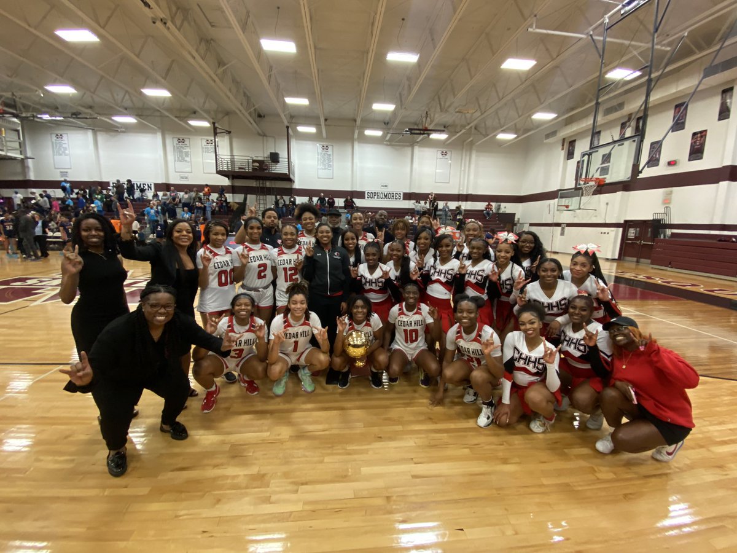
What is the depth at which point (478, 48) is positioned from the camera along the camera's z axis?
36.2 ft

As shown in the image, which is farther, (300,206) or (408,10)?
(408,10)

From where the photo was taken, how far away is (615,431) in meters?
2.46

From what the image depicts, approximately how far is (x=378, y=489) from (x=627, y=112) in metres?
18.6

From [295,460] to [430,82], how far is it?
15343mm

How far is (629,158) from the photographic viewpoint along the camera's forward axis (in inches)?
393

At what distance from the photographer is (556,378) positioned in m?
2.61

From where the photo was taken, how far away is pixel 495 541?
1755mm

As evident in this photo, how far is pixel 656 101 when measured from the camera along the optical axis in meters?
12.8

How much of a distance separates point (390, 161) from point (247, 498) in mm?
21489

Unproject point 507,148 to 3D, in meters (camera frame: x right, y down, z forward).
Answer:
(9.74, -8.97, 22.27)

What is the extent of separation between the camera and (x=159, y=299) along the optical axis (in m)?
2.11

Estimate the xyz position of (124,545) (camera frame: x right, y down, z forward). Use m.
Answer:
(-1.29, 1.42, 1.68)

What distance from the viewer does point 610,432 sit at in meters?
2.77

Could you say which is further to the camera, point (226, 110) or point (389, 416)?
point (226, 110)

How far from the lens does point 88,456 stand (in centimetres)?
234

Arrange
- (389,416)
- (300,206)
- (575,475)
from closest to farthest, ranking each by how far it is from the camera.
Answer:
(575,475) → (389,416) → (300,206)

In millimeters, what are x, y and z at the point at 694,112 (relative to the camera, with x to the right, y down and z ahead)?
(12226, -6153, 11906)

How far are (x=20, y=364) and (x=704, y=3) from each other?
1603cm

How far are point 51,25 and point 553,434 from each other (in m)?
16.9

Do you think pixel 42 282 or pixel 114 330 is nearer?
pixel 114 330

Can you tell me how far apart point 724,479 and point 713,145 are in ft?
48.6

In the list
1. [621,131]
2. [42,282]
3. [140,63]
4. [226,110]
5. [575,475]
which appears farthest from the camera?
[226,110]
